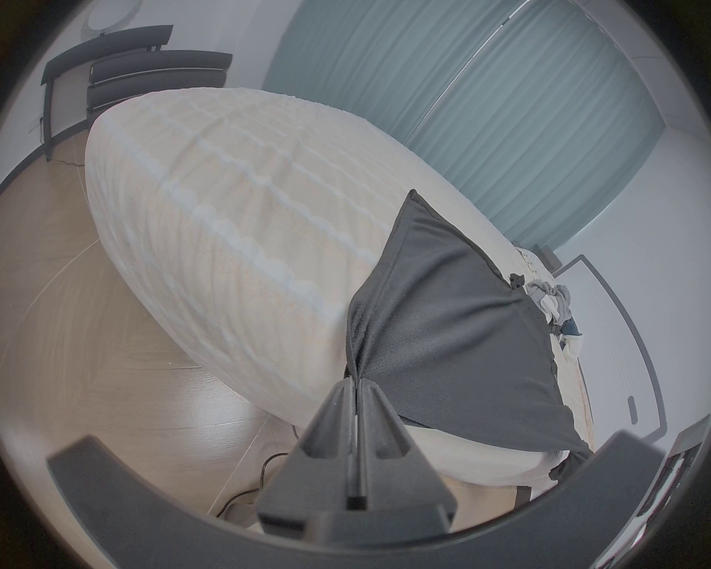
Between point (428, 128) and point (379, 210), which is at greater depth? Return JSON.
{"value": "point (428, 128)"}

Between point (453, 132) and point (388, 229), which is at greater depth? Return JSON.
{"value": "point (453, 132)"}

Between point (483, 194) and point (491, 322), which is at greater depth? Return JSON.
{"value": "point (483, 194)"}

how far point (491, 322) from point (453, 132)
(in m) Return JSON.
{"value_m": 1.597}

